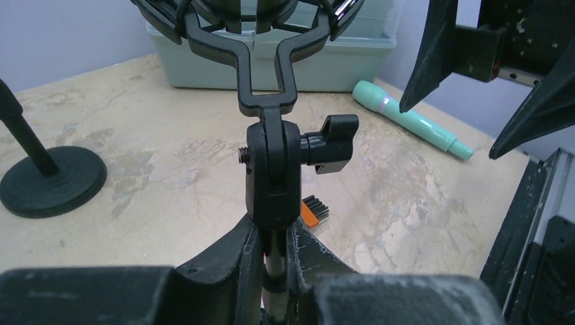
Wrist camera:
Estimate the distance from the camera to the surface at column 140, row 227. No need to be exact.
That's 35 cm.
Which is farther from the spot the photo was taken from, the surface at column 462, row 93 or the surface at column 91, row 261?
It would be the surface at column 462, row 93.
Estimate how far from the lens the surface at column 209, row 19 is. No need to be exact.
Around 10 cm.
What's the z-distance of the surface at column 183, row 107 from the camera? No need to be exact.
That's 51 cm.
